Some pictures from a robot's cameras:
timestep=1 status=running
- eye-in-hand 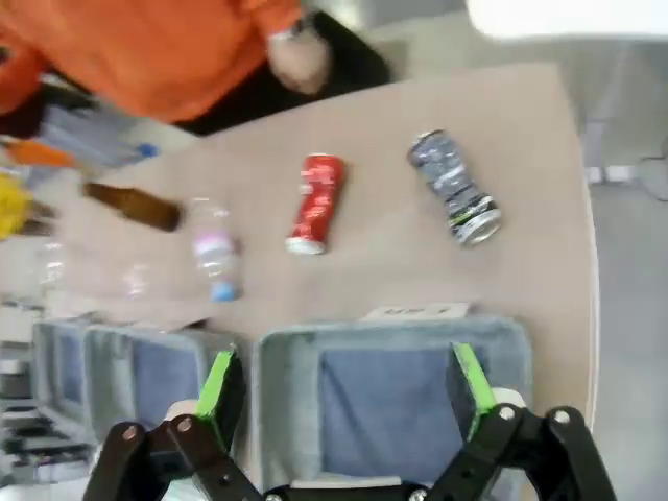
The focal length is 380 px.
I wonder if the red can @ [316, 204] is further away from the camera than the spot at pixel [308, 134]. Nope.
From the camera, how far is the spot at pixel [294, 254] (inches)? 20.4
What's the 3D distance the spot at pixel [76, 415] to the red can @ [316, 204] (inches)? 30.3
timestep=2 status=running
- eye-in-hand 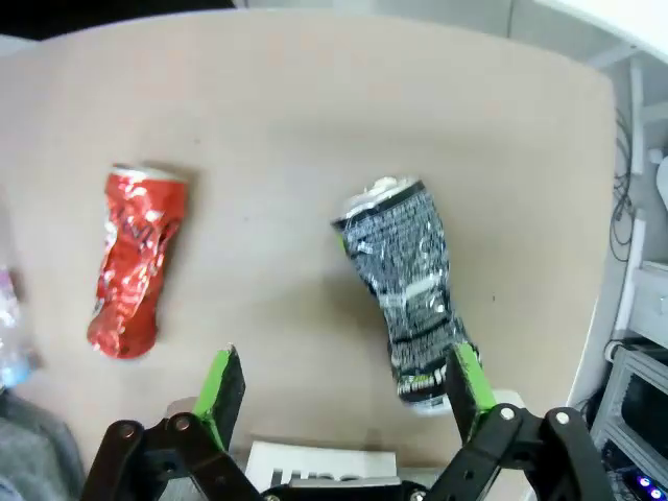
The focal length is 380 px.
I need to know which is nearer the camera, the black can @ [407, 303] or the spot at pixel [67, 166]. black can @ [407, 303]
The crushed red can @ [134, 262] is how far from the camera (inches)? 8.4
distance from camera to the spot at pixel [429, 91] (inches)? 9.0
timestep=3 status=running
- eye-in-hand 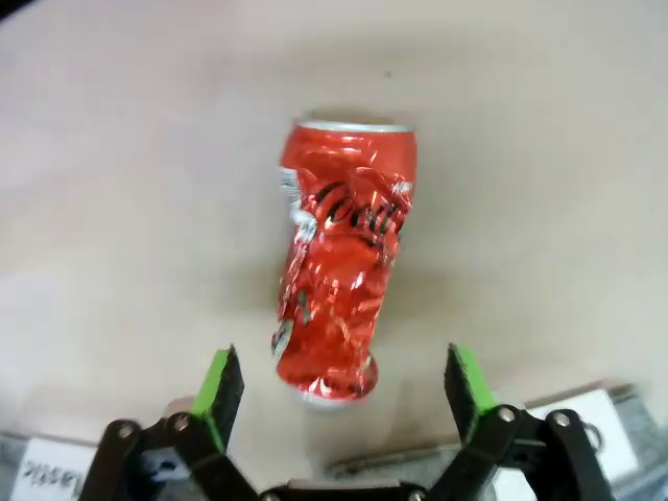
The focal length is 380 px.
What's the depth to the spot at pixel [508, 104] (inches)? 6.6
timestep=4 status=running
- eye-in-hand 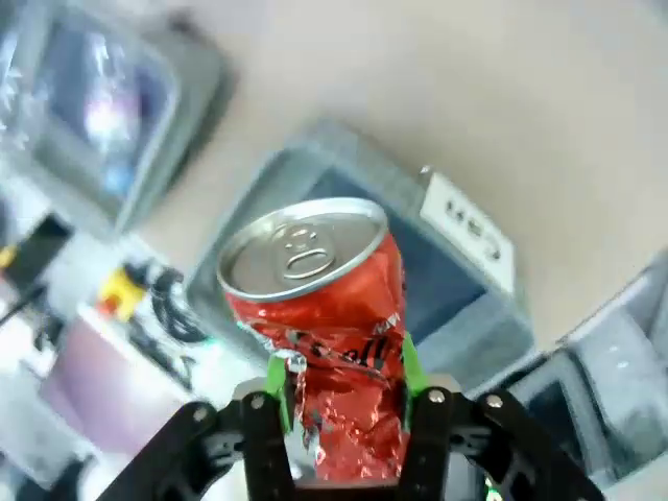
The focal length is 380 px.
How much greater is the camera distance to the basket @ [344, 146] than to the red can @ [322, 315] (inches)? 6.4
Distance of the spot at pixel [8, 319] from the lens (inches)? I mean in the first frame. 61.7
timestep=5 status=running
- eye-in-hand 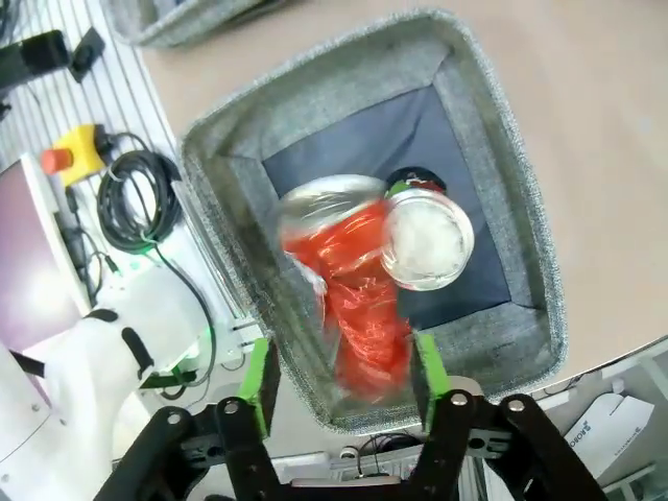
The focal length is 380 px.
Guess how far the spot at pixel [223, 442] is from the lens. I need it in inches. 3.5
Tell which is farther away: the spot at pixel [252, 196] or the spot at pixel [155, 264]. spot at pixel [155, 264]
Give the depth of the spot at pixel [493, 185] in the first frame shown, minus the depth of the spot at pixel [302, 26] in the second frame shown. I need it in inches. 7.5
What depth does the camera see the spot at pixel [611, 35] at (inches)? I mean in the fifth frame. 9.1
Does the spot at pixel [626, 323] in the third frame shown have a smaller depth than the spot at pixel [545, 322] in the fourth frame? Yep.
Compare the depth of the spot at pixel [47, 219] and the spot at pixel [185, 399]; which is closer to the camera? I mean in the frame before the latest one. spot at pixel [47, 219]
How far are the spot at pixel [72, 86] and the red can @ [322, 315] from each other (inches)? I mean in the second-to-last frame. 17.3
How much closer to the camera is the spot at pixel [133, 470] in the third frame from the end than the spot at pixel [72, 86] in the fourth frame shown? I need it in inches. 10.4
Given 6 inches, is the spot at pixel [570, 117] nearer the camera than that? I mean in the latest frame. Nope.
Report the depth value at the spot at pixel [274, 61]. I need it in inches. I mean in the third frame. 6.4
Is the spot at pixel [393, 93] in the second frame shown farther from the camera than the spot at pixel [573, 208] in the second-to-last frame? Nope.
